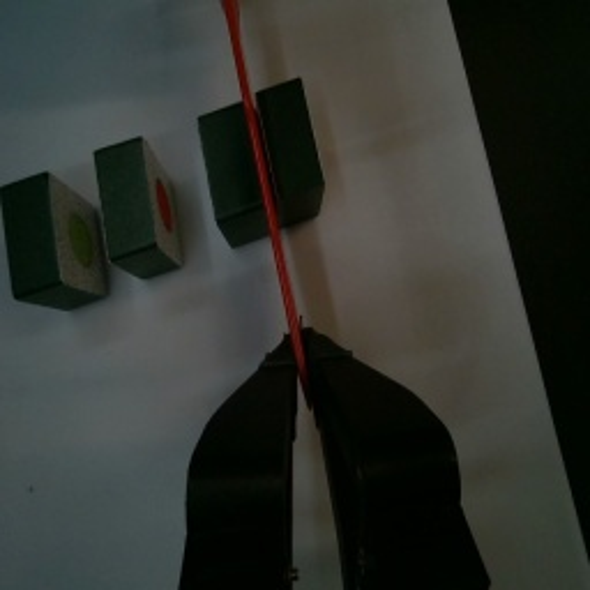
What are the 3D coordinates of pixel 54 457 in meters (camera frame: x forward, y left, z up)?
(0.153, 0.106, -0.053)

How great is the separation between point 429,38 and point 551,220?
8.7cm

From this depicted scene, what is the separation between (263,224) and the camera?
14.7 centimetres

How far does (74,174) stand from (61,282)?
6.5 centimetres

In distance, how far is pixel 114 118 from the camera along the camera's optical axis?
172mm

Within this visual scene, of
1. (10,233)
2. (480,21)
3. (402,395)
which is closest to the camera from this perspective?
(402,395)

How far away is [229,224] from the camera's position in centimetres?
13.5

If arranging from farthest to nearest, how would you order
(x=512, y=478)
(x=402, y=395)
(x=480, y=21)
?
1. (x=480, y=21)
2. (x=512, y=478)
3. (x=402, y=395)

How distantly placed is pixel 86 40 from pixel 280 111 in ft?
0.377

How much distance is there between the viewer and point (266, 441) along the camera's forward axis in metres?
0.076

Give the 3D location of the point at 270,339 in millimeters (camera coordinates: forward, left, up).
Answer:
(157, 11, -14)

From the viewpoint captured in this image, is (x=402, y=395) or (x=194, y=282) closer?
(x=402, y=395)

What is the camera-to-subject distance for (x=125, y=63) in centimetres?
17.5

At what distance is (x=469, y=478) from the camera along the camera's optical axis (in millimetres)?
149

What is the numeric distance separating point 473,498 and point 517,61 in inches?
6.11

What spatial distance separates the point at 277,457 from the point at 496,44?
18.5cm

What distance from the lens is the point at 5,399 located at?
0.157 m

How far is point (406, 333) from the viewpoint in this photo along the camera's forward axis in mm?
157

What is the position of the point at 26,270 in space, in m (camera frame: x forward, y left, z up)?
(0.123, 0.094, 0.007)

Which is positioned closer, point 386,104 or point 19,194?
point 19,194

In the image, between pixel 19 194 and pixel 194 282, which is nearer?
pixel 19 194

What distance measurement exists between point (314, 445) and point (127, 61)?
0.166m

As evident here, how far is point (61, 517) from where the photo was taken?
15.0 cm
